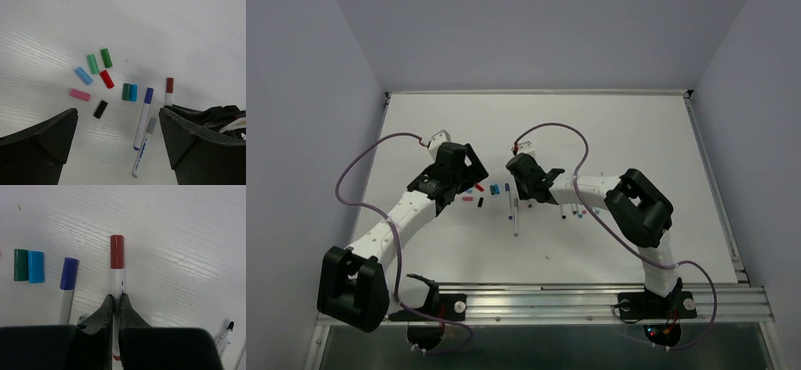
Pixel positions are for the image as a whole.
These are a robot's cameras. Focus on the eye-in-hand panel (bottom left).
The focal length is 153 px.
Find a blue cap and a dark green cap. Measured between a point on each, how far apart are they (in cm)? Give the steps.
Blue cap: pixel (36, 267), depth ≈ 13.7 cm
Dark green cap: pixel (21, 264), depth ≈ 13.6 cm
Gap in the image plane ≈ 1.3 cm
Depth gap = 13.7 - 13.6 = 0.1 cm
Straight-line distance = √(gap in the image plane² + depth gap²) = √(1.3² + 0.1²) = 1.3 cm
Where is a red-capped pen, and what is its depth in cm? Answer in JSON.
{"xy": [117, 281], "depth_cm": 13.8}
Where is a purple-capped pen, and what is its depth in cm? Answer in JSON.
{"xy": [67, 293], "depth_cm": 14.7}
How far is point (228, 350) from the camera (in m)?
0.149
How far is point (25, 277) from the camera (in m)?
0.139
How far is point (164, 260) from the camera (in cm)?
14.0
